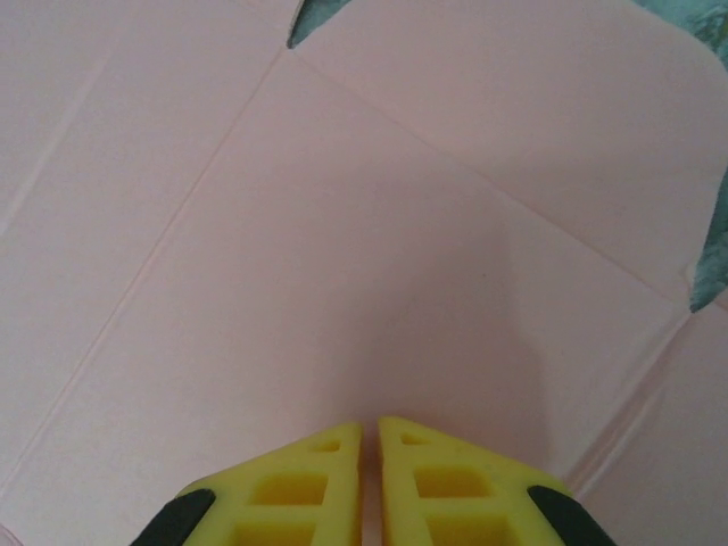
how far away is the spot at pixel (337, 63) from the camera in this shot 100 millimeters.
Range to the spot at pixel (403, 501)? 61 millimeters.
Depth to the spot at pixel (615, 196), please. 88 millimeters.
